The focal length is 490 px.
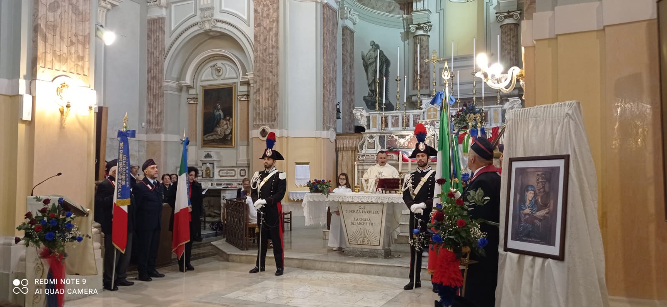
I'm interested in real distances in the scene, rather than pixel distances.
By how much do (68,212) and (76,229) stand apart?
0.53 metres

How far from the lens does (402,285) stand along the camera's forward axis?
6.84 m

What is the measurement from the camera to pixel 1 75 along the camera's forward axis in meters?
6.00

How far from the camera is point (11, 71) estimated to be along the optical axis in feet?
19.7

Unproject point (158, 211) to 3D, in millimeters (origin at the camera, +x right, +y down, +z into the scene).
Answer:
(-2687, 900, 7516)

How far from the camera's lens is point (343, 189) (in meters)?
9.53

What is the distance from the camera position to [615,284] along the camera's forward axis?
4176 millimetres

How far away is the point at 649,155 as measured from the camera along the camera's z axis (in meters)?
4.08

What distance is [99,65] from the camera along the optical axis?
43.0ft

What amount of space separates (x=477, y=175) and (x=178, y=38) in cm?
1342

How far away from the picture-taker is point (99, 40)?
13.3 metres

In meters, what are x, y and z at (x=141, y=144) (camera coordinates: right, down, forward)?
(-5.96, -0.29, 15.16)

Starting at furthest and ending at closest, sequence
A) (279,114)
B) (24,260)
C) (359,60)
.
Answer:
(359,60)
(279,114)
(24,260)

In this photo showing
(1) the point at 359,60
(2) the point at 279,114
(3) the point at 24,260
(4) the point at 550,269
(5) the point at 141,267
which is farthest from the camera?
(1) the point at 359,60

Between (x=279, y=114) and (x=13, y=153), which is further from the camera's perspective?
(x=279, y=114)

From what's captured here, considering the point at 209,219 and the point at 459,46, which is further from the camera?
the point at 459,46

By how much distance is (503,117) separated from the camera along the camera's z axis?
12711 mm

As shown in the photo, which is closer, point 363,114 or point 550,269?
point 550,269

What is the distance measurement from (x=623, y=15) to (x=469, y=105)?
8886 millimetres

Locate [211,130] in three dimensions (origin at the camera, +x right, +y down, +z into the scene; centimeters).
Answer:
(-394, -73, 1577)

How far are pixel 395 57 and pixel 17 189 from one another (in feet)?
49.8

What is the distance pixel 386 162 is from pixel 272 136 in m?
2.78

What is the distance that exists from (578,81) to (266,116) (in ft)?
32.8
